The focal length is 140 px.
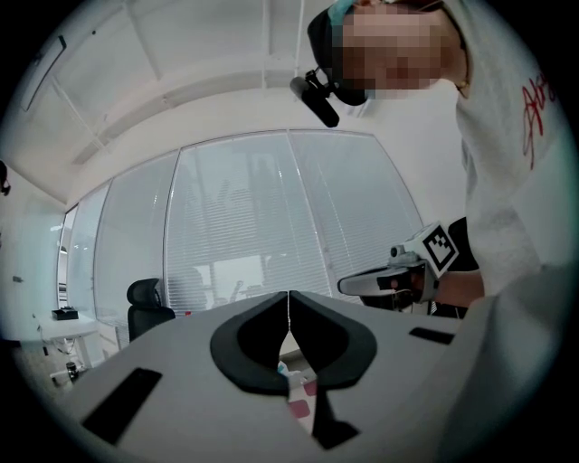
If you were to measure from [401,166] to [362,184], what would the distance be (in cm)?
67.3

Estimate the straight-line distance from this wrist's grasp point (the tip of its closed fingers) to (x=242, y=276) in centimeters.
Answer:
77.6

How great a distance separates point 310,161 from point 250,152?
0.537 meters

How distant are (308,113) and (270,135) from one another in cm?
64.0

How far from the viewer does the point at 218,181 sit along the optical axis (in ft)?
3.184

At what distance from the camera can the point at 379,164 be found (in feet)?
3.923

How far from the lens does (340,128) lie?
1280 mm

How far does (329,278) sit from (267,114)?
1.737 meters

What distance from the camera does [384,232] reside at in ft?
3.145

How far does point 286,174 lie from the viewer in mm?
1041

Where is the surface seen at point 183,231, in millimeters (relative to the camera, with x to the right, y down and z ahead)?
(-745, 15, 830)

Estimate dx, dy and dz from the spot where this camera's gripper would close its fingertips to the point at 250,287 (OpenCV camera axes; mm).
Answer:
(-238, 301, 664)

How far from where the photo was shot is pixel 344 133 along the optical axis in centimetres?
128.9

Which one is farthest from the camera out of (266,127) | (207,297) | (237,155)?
(266,127)

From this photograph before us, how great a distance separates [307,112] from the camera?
1.323m

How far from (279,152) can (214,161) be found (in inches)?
22.37

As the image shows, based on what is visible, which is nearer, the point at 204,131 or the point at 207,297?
the point at 207,297

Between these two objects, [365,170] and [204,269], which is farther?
[365,170]

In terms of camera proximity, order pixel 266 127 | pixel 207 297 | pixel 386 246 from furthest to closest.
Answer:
pixel 266 127, pixel 386 246, pixel 207 297

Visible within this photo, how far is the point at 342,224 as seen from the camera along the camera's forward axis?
3.104ft

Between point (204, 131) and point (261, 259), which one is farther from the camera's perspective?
point (204, 131)

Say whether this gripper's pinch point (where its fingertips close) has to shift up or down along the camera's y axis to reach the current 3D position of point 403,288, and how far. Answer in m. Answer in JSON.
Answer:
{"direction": "down", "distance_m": 0.033}

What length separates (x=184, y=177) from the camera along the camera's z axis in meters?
0.956

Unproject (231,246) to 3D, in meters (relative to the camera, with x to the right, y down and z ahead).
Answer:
(-0.368, 0.113, 0.838)

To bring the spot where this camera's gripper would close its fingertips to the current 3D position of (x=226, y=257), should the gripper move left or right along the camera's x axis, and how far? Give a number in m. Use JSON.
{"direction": "left", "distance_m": 0.399}

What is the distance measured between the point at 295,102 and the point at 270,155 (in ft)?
3.511

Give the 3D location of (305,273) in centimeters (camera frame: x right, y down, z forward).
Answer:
(10.8, 28.0, 82.5)
